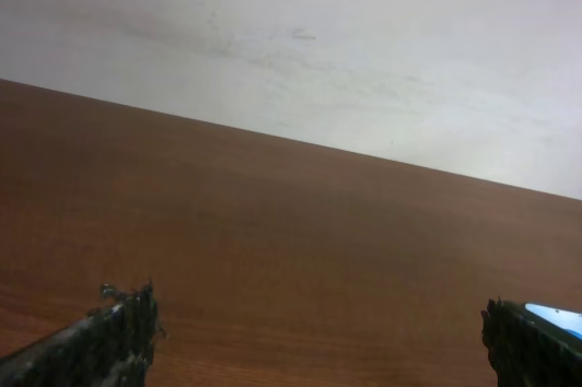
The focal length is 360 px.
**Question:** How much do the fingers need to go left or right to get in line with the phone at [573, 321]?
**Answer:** It's 25.3 cm right.

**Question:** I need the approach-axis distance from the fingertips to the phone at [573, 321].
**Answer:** Approx. 19.5 cm.

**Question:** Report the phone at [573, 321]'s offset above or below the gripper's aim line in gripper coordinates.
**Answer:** Move the gripper 20.8 cm down.

